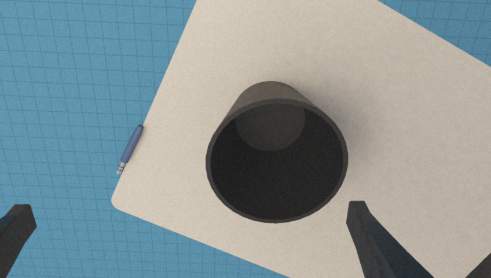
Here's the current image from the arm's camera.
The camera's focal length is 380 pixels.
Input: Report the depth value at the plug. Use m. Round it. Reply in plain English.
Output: The plug sits about 0.30 m away.
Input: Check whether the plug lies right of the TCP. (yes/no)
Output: No
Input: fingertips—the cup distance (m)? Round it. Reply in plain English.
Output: The cup is 0.19 m away.
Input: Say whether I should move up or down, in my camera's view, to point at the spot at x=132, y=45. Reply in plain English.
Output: Shift up, then it points at the spot at x=132, y=45.
